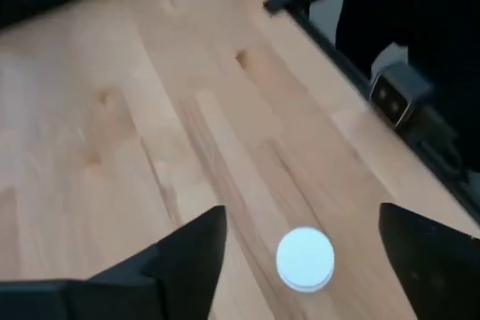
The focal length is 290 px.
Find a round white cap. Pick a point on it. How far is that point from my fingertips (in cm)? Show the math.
Where the fingertips would meet: at (301, 213), depth ≈ 11.0 cm
Round white cap: at (306, 253), depth ≈ 17.6 cm
Forward = object depth - fingertip depth = 17.6 - 11.0 = 6.6 cm
Right of the fingertips ≈ 0.9 cm
Down from the fingertips ≈ 3.6 cm
Total distance = √(forward² + right² + down²) = √(6.6² + 0.9² + 3.6²) = 7.6 cm
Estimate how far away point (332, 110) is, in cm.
30.5
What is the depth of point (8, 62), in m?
0.40
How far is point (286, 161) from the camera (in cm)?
28.4
